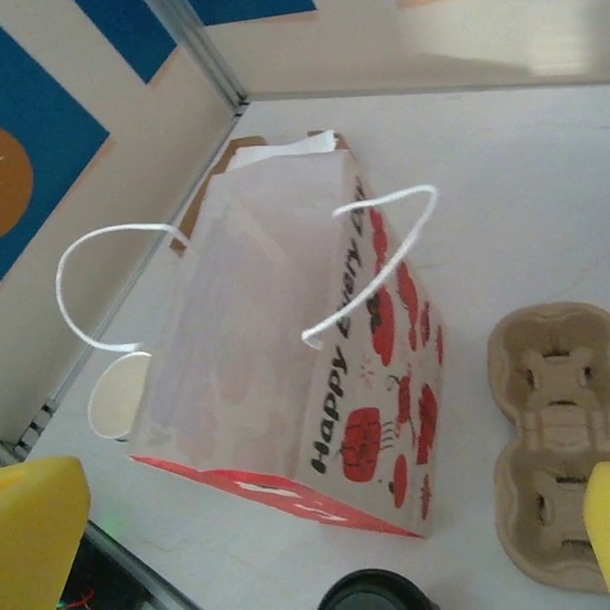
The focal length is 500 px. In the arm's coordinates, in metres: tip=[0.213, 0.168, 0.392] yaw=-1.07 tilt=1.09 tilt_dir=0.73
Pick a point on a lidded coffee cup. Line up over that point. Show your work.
Lidded coffee cup: pixel (370, 592)
Going straight down, the gripper lands at: (530, 593)
Error right in the picture: about -0.087 m
Error up in the picture: about -0.003 m
Picture right, in the arm's axes = (cos(yaw), sin(yaw)) = (cos(-1.07), sin(-1.07)) = (0.480, -0.877)
Picture up, in the arm's axes = (-sin(yaw), cos(yaw)) = (0.877, 0.480)
Move = error right * picture right + error up * picture up = -0.087 * (0.480, -0.877) + (-0.003) * (0.877, 0.480) = (-0.044, 0.075) m
New position = tip + move = (0.213, 0.168) + (-0.044, 0.075) = (0.169, 0.243) m
Distance to move = sqrt((-0.044)^2 + 0.075^2) = 0.087 m
Lined up to begin with (within 0.02 m)? 0.087 >= 0.02, so no
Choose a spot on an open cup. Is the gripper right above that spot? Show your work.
Open cup: pixel (115, 397)
Going straight down, the gripper lands at: (530, 593)
Error right in the picture: about -0.332 m
Error up in the picture: about 0.162 m
Picture right, in the arm's axes = (cos(yaw), sin(yaw)) = (cos(-1.07), sin(-1.07)) = (0.480, -0.877)
Picture up, in the arm's axes = (-sin(yaw), cos(yaw)) = (0.877, 0.480)
Move = error right * picture right + error up * picture up = -0.332 * (0.480, -0.877) + 0.162 * (0.877, 0.480) = (-0.017, 0.369) m
New position = tip + move = (0.213, 0.168) + (-0.017, 0.369) = (0.196, 0.537) m
Distance to move = sqrt((-0.017)^2 + 0.369^2) = 0.369 m
Lined up (within 0.02 m)? 0.369 >= 0.02, so no
